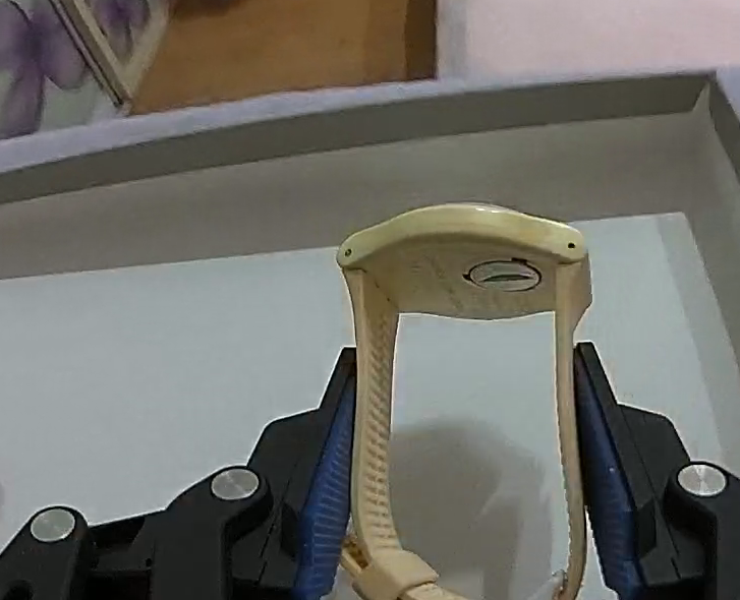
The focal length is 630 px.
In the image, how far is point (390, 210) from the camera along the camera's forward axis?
0.625 feet

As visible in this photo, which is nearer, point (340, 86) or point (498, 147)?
point (498, 147)

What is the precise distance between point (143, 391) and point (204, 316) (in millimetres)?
31

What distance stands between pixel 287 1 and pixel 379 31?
35.2 centimetres

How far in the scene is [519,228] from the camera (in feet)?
0.341

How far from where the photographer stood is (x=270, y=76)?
4.716ft

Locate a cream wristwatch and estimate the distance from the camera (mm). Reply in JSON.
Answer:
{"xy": [471, 360], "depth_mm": 163}

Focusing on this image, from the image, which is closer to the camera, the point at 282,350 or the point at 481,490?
the point at 481,490

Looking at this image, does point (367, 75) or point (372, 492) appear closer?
point (372, 492)

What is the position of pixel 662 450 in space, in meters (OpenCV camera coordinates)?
(0.042, 0.023, 0.083)

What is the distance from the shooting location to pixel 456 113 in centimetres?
17.4

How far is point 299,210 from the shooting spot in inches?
7.71

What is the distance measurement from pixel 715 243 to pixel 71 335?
0.207m

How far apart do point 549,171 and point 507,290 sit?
0.074 metres

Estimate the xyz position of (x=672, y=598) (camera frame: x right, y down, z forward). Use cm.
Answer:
(3.5, 3.8, 6.5)

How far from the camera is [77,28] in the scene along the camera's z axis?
1317 millimetres

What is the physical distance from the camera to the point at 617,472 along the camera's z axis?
3.19 inches

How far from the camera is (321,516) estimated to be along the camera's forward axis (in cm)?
8.4
